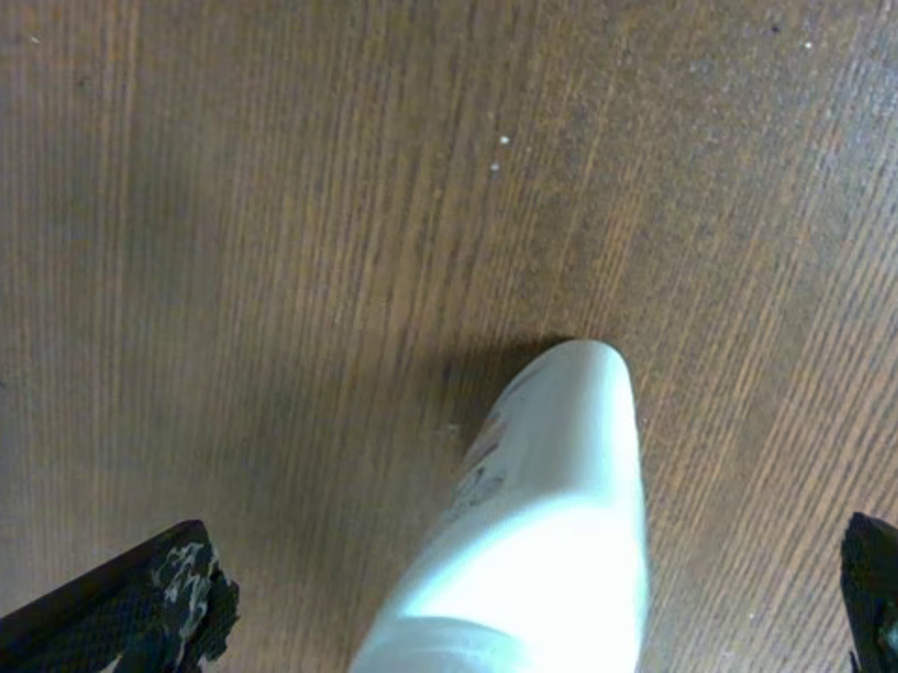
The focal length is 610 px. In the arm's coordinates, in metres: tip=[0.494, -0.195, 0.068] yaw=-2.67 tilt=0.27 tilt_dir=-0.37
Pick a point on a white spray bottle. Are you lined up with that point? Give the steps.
White spray bottle: pixel (521, 591)
Where the gripper would land: (556, 401)
Error right in the image ~ 0.006 m (measured parallel to the ground, though from here the point appears left of the landing spot)
Error up in the image ~ 0.009 m (measured parallel to the ground, though from here the point appears below the landing spot)
Image right, in the arm's axes = (cos(yaw), sin(yaw)) = (cos(-2.67), sin(-2.67)) = (-0.891, -0.454)
Image up, in the arm's axes = (-sin(yaw), cos(yaw)) = (0.454, -0.891)
Move = error right * image right + error up * image up = 0.006 * (-0.891, -0.454) + 0.009 * (0.454, -0.891) = (-0.001, -0.011) m
Goal = tip + move = (0.494, -0.195) + (-0.001, -0.011) = (0.493, -0.206) m
Distance to move = sqrt((-0.001)**2 + (-0.011)**2) = 0.011 m
Lined up (within 0.02 m)? 0.011 < 0.02, so yes
